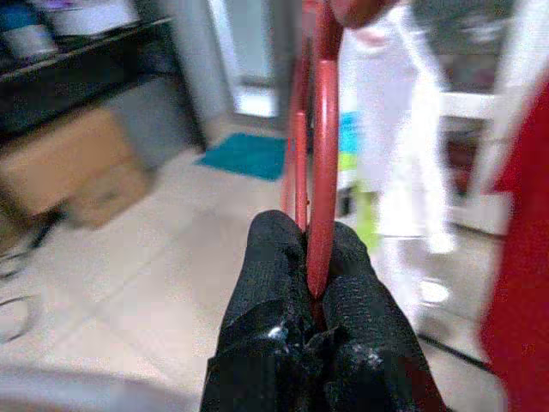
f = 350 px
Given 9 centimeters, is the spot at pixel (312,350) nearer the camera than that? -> yes
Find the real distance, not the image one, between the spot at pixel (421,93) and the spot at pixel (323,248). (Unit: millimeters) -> ~340 millimeters
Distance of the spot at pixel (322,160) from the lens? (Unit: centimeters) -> ~6.6 centimeters
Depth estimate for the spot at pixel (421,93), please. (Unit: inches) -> ~13.9 inches
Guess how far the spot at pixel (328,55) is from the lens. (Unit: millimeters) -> ~66 millimeters
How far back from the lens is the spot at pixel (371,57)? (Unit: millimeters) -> ~455 millimeters
